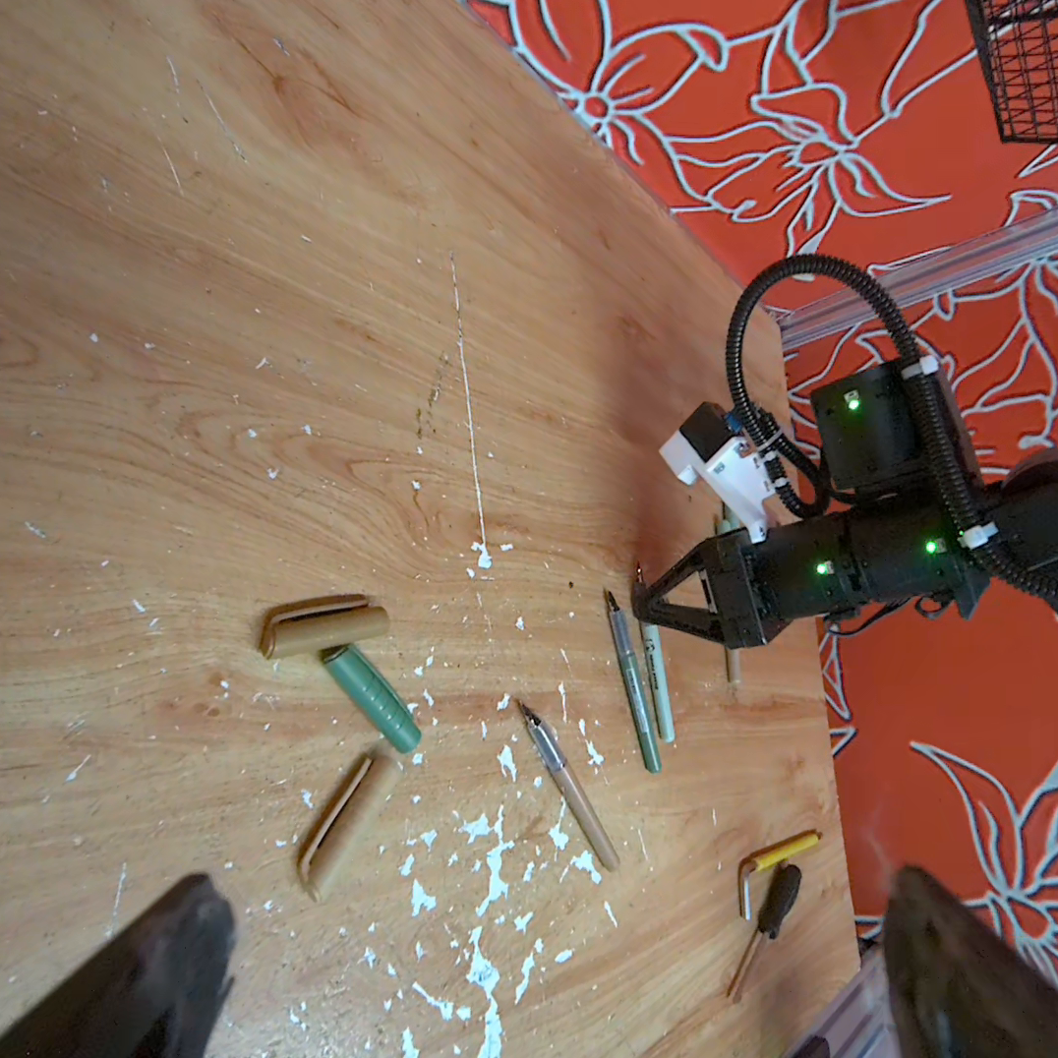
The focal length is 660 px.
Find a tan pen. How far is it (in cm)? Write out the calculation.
Pixel: (538, 729)
Edge pixels: (524, 704), (613, 870)
Apparent span = √((613 - 524)² + (870 - 704)²) = 188 px
True span ≈ 11.7 cm
Depth = focal length × true span / apparent span = 660 × 11.7 / 188 = 41.1 cm
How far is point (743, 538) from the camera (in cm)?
41.3
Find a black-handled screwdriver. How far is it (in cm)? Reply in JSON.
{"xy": [787, 880], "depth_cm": 58.3}
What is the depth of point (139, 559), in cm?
24.6
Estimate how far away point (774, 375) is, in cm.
82.1
